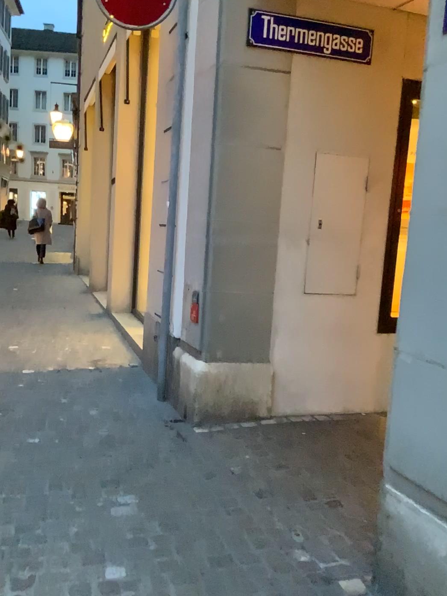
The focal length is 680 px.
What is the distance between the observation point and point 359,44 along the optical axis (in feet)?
14.2

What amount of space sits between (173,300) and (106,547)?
7.73ft

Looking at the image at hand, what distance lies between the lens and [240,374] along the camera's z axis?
4.28 m

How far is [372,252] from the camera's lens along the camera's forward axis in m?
4.54

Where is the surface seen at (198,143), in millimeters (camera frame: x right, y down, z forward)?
(-151, -948, 4205)

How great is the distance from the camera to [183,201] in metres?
4.56

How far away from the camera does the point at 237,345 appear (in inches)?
169

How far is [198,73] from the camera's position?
4121 millimetres

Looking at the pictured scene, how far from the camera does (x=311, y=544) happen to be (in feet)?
8.91

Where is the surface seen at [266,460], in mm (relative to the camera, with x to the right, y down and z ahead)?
(230, 878, 3648)

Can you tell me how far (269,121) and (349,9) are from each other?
88cm

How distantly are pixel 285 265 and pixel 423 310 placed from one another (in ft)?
7.25

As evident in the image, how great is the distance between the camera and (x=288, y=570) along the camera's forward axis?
2515 millimetres

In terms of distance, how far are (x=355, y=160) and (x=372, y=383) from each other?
1502 mm

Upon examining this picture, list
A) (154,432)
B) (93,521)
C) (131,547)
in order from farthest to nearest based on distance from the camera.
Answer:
1. (154,432)
2. (93,521)
3. (131,547)

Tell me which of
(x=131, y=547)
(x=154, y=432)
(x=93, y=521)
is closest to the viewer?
(x=131, y=547)

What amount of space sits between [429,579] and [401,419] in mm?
485

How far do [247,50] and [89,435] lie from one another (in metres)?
2.46

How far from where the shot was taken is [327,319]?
14.7 ft

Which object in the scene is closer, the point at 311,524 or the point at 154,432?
the point at 311,524

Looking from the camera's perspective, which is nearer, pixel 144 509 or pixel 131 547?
pixel 131 547

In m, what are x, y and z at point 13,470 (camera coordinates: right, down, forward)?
(-1.05, 0.86, 3.35)
